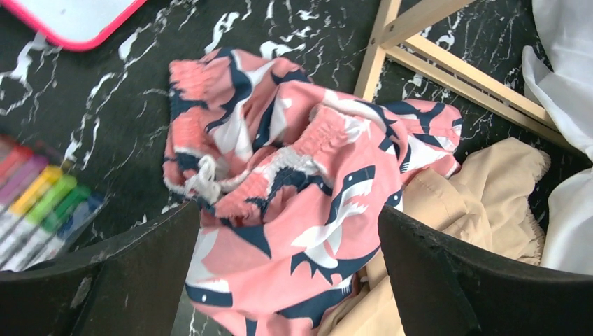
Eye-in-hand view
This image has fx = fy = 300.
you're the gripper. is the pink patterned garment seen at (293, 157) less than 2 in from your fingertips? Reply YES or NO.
NO
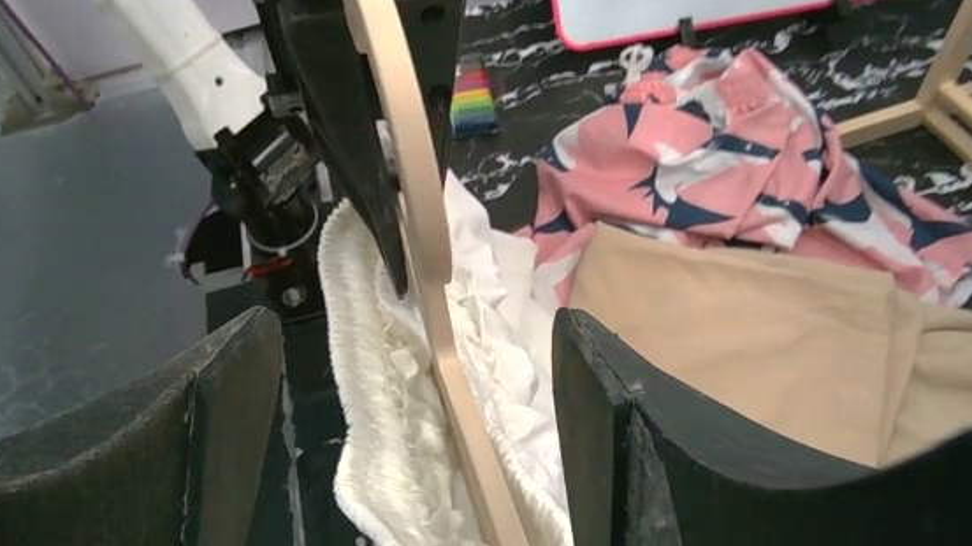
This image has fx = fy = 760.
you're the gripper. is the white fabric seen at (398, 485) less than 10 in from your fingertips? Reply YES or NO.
YES
